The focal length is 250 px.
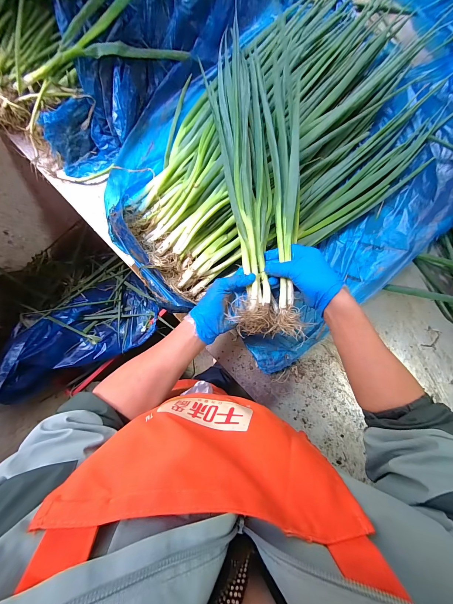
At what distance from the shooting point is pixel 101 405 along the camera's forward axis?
11.32 inches

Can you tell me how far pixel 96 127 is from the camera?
49.9cm

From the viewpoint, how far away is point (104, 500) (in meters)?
0.166

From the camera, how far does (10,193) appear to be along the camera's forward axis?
0.706 metres

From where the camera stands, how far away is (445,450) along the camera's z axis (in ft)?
0.862

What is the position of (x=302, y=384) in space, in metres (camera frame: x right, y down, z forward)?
(0.160, 0.174, 0.524)

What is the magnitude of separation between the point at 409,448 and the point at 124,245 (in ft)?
1.700

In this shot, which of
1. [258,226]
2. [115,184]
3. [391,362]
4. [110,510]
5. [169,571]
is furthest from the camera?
[115,184]

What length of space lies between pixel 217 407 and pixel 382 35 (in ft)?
2.680

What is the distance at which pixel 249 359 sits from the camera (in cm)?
52.1

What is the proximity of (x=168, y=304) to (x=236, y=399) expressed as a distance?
215 mm

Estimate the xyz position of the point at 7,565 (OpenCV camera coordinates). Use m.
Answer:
(-0.115, 0.139, 0.131)

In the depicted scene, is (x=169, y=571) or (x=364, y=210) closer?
(x=169, y=571)

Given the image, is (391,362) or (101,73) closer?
(391,362)

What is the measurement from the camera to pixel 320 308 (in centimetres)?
35.9

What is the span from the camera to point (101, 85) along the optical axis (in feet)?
1.540

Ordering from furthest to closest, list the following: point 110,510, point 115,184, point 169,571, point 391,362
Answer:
point 115,184 → point 391,362 → point 110,510 → point 169,571

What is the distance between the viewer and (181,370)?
36.7 centimetres

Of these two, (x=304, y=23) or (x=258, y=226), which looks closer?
(x=258, y=226)

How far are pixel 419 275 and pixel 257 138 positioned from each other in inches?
17.91

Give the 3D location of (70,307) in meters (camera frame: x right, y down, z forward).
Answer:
(-0.581, 0.020, 0.922)

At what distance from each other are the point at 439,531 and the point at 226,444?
164mm

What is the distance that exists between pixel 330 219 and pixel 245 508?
525 mm
